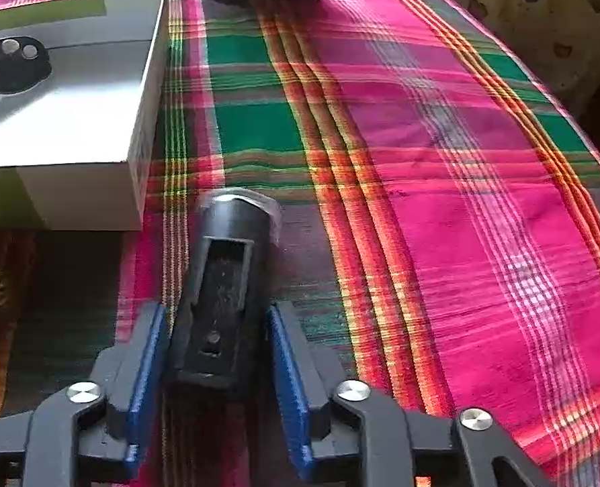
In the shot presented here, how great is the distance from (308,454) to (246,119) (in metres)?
0.152

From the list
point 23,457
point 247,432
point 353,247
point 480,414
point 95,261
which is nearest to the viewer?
point 23,457

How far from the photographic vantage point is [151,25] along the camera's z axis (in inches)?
8.05

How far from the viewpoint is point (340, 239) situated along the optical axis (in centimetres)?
15.5

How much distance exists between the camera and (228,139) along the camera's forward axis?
0.577 ft

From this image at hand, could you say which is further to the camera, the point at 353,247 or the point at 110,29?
the point at 110,29

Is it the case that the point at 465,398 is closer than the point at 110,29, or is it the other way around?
the point at 465,398

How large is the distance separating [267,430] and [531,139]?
21.6 cm

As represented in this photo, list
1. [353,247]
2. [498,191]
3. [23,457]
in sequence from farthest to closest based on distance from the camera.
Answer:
[498,191] → [353,247] → [23,457]

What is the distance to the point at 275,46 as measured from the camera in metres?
0.231

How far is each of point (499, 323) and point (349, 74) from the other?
0.153 m

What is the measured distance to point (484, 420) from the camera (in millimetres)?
74

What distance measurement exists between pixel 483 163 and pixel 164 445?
0.187m

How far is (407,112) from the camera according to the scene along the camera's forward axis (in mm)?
209

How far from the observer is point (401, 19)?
0.289 m

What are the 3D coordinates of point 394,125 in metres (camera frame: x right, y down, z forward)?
(0.049, -0.058, 0.200)

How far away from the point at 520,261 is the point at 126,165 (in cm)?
16.0

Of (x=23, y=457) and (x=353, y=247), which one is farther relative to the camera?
(x=353, y=247)

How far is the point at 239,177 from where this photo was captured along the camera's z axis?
0.164 meters

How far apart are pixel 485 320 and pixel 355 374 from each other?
0.186ft

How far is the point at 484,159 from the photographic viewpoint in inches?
7.79

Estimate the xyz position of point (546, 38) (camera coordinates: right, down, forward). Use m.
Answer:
(0.453, -0.332, 0.565)

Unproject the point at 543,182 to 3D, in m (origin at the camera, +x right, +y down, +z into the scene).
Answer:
(0.136, -0.030, 0.198)
